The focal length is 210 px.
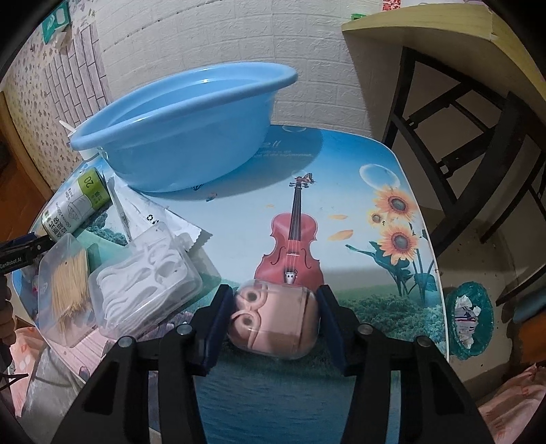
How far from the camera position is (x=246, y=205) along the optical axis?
17.7 centimetres

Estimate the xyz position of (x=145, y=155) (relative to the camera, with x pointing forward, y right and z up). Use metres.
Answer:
(0.130, -0.099, 0.061)

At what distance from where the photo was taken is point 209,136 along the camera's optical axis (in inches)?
5.49

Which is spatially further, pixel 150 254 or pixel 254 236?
pixel 254 236

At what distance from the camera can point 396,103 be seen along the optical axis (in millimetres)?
402

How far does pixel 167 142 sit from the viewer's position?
126 mm

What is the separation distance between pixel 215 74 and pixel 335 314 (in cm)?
34.3

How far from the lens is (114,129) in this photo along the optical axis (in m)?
0.089

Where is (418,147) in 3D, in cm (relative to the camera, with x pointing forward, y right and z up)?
(32.2, 29.5, 17.7)

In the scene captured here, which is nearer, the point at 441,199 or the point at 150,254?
the point at 150,254

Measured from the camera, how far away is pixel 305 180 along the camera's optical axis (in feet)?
0.643

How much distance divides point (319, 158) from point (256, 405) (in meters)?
0.232

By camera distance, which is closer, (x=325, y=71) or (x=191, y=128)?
(x=191, y=128)

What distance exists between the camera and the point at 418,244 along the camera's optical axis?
0.487 feet

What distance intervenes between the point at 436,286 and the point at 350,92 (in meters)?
0.620

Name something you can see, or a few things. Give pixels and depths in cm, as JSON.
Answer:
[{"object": "small pink case", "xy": [276, 318], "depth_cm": 9.3}]

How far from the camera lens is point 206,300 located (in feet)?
0.414

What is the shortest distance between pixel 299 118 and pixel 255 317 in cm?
67.9
